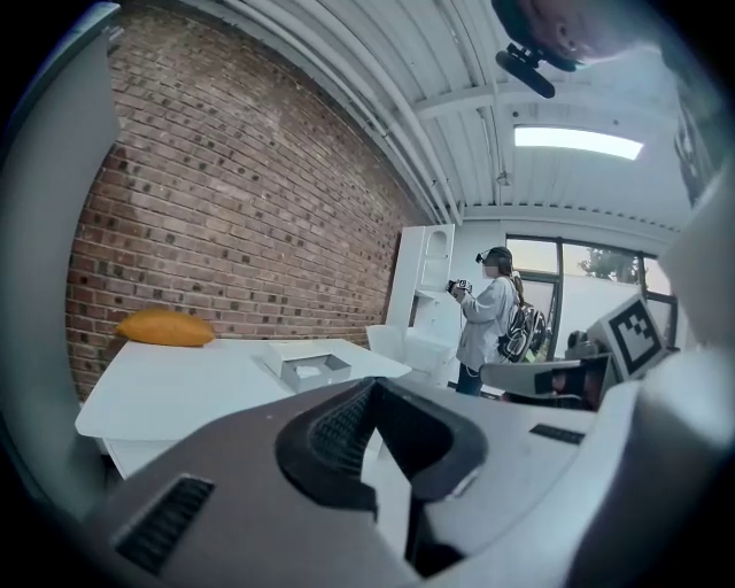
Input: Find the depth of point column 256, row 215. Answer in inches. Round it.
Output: 29
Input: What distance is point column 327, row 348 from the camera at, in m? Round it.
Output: 1.00
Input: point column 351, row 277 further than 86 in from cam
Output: no
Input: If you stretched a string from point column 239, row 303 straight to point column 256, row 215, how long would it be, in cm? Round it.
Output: 46
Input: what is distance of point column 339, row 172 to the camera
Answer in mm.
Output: 1107
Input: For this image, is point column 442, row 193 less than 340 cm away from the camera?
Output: yes
